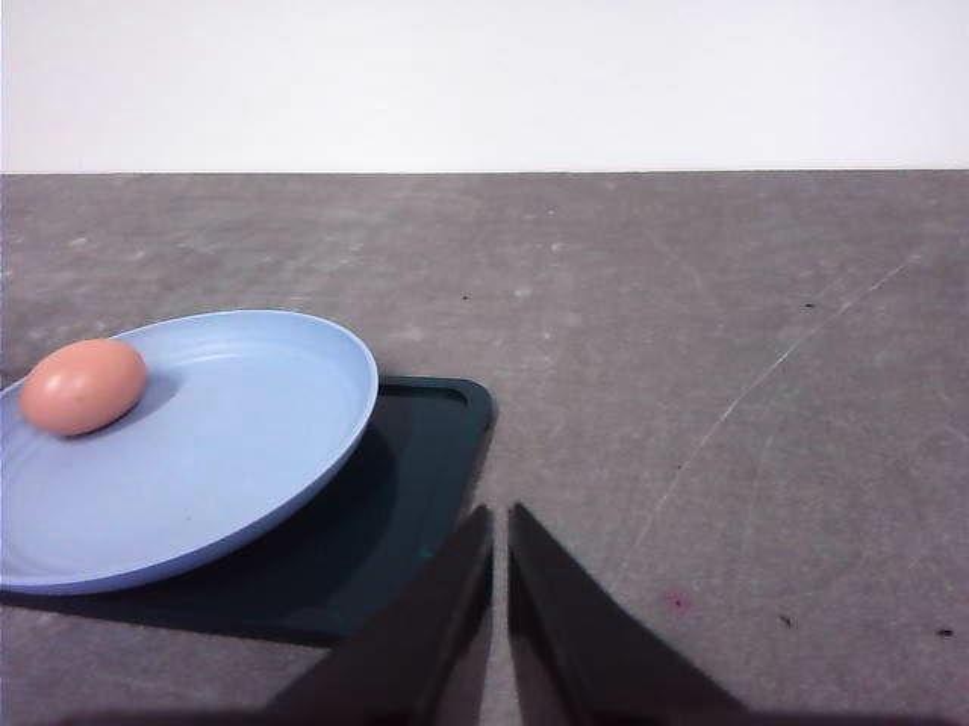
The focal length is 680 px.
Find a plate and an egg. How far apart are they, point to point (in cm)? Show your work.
Plate: pixel (253, 409), depth: about 35.9 cm
Egg: pixel (88, 381), depth: about 33.3 cm
Gap in the image plane: about 7.2 cm
Depth gap = 35.9 - 33.3 = 2.6 cm
Distance = sqrt(gap in the image plane^2 + depth gap^2) = sqrt(7.2^2 + 2.6^2) = 7.7 cm
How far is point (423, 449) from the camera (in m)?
0.33
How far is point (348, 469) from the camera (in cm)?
32.4
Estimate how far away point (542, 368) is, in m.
0.40
